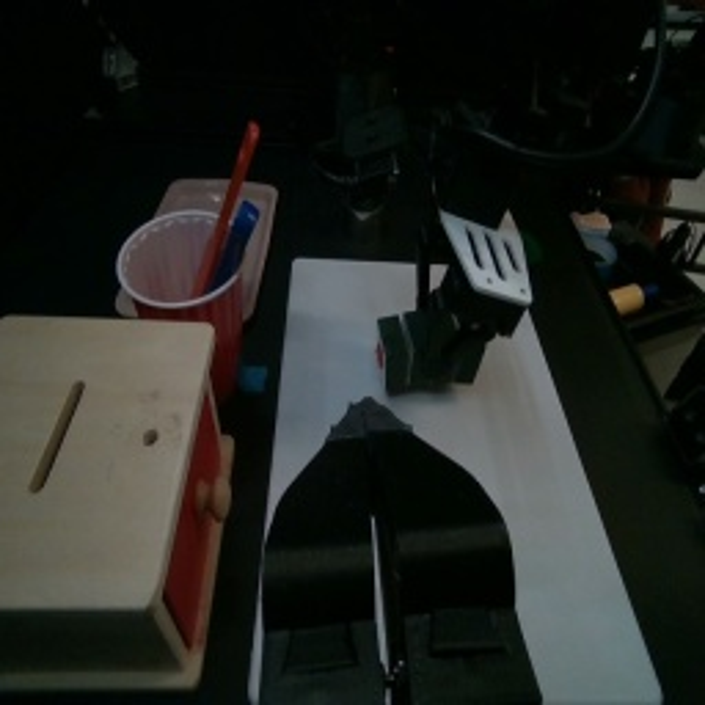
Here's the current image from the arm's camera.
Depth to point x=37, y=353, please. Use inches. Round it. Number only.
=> 10
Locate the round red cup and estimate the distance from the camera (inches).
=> x=177, y=268, 14 in
